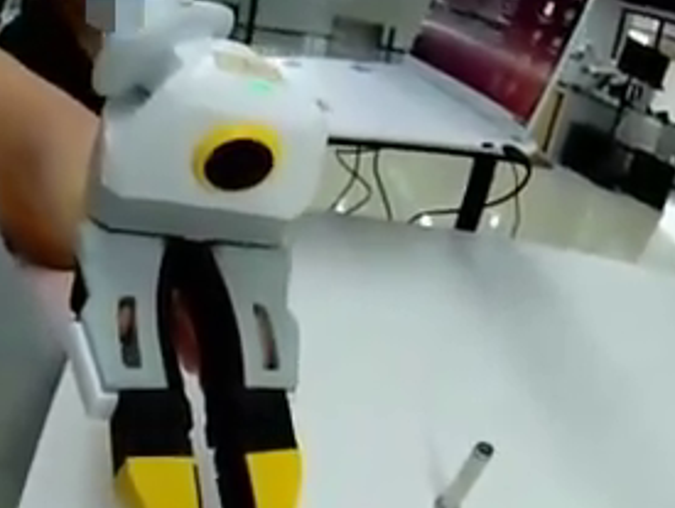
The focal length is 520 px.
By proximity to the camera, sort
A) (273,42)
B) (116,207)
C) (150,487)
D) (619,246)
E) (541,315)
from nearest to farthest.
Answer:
(150,487) < (116,207) < (541,315) < (619,246) < (273,42)

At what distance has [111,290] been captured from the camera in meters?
0.159

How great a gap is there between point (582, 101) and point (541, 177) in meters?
1.086

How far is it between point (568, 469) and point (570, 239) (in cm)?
321.2

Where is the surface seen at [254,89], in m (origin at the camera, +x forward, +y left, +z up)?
(0.152, 0.023, 0.051)

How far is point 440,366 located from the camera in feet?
1.353

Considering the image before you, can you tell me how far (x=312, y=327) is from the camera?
42.1cm

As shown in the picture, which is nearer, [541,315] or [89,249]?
[89,249]

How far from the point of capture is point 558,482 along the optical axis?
325 millimetres

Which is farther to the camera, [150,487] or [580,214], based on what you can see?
[580,214]

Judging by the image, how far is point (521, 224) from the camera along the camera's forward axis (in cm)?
321.4

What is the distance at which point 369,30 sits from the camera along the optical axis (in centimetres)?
552.1

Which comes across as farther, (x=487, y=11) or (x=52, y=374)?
(x=487, y=11)

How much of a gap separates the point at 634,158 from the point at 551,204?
1681 millimetres

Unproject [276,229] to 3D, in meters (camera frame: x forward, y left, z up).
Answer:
(0.190, 0.022, 0.009)

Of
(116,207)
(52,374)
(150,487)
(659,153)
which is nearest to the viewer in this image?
(150,487)

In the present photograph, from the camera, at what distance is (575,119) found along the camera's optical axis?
4696 millimetres

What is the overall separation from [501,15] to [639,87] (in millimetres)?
5121

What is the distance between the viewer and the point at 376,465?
0.308 m

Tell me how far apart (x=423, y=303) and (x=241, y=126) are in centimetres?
36.9

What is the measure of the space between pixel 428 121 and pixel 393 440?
0.322m

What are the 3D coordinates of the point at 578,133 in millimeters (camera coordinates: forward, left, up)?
(4716, -2405, 1264)

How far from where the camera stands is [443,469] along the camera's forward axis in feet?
1.036
